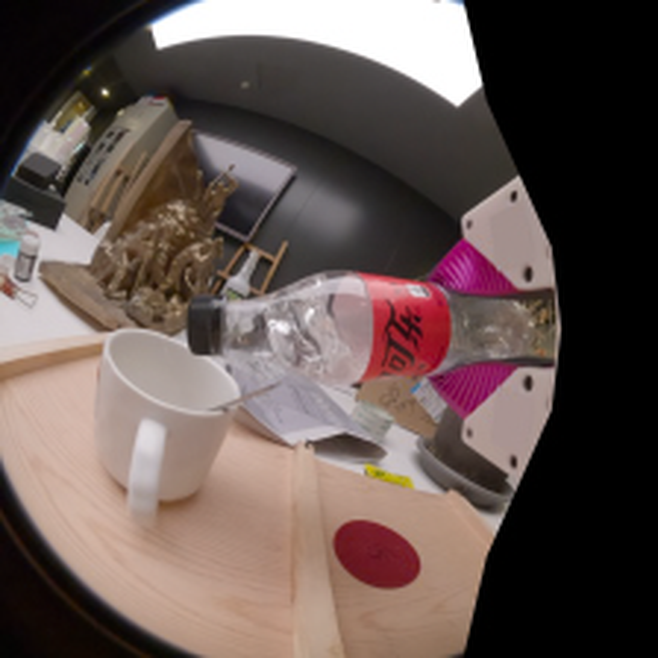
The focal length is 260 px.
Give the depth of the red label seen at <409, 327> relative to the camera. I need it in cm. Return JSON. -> {"value_cm": 9.9}
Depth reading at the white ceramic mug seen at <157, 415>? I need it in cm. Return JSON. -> {"value_cm": 8.5}
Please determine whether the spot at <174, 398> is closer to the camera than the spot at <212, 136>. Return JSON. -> {"value": true}
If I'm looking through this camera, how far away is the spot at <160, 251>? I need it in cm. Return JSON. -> {"value_cm": 34.0}
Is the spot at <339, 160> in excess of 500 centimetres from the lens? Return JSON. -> {"value": false}
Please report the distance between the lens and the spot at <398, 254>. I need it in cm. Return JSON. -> {"value_cm": 249.2}
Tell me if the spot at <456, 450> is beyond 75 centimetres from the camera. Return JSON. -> {"value": false}
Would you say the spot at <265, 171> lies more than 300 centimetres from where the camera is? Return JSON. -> {"value": false}
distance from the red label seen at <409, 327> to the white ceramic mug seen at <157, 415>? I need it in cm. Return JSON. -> {"value_cm": 11.2}
